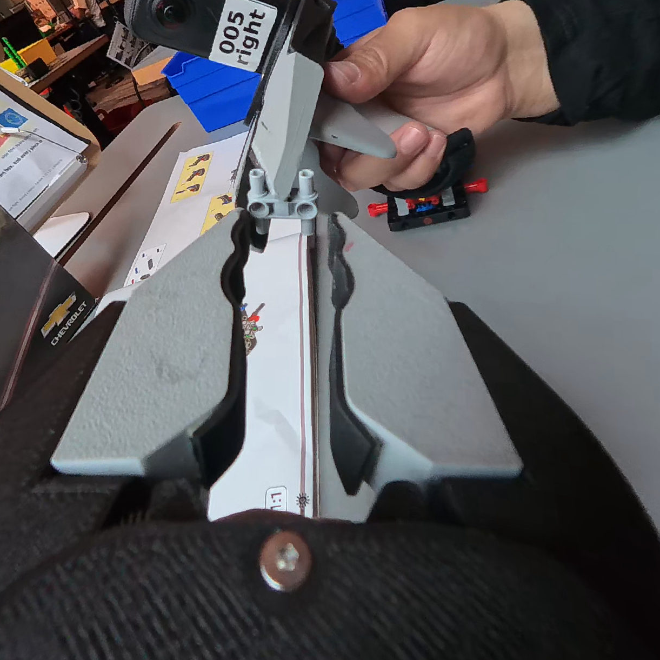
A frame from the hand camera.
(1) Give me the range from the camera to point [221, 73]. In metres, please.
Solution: 0.508 metres.
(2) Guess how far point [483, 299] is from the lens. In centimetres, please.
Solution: 26.2 centimetres.
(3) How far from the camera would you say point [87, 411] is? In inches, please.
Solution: 2.8 inches.
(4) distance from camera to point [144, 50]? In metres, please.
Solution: 2.854 metres.
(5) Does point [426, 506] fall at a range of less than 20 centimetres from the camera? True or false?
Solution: True.
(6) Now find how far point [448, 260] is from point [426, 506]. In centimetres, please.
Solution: 23.5 centimetres.
